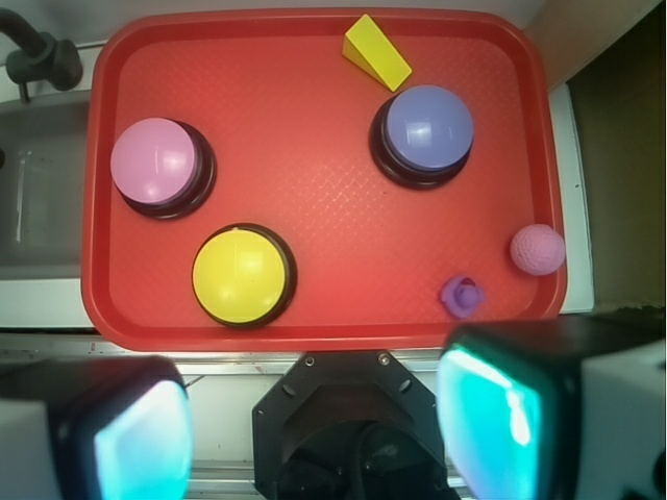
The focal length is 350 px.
Q1. Tell me the distance from the camera to the point near (462,295). Report lengths in cm.
A1. Approximately 27.7 cm.

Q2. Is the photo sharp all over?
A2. No, the gripper fingers are blurry

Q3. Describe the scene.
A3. A camera looks down on a red tray next to a sink with a dark tap. The tray holds three domed buttons in pink, yellow and blue, along with a yellow wedge, a pink dimpled ball and a small purple object. Parts of a gripper with glowing blue-green areas show at the bottom.

Q4. How far is the yellow wedge near (376,50) from me, looking through this camera? Report lengths in cm.
A4. I'd estimate 29.8 cm.

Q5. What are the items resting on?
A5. A red textured tray

